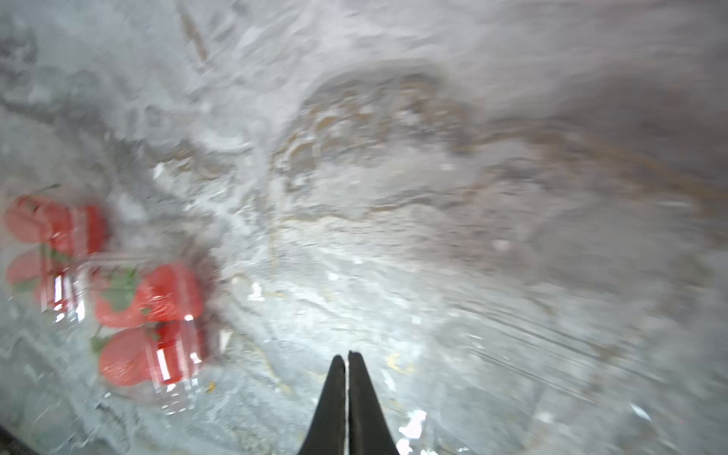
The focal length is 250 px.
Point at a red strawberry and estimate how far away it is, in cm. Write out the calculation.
Location: (125, 348)
Endpoints: (120, 332), (133, 385)
Size in pixels = √((133 - 120)² + (385 - 332)²) = 55 px
Physical size ≈ 3.5 cm
Depth = focal length × physical size / size in pixels = 250 × 3.5 / 55 = 15.9 cm
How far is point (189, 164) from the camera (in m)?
0.191
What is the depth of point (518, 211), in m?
0.128
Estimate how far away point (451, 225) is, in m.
0.138
